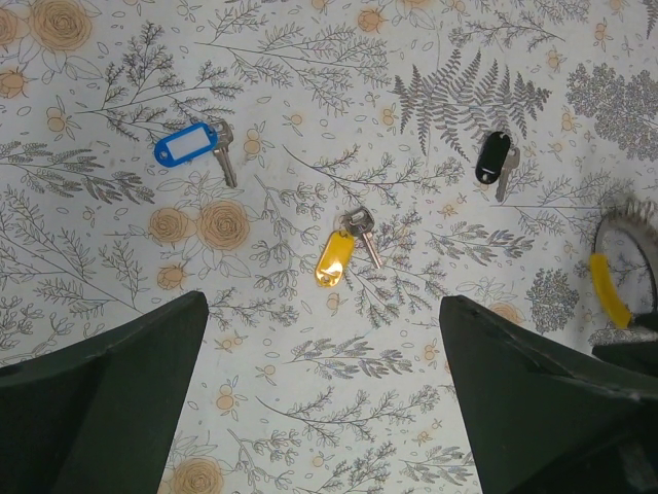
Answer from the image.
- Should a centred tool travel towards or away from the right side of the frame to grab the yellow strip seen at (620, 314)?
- towards
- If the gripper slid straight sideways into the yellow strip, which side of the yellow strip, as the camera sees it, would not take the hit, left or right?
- right
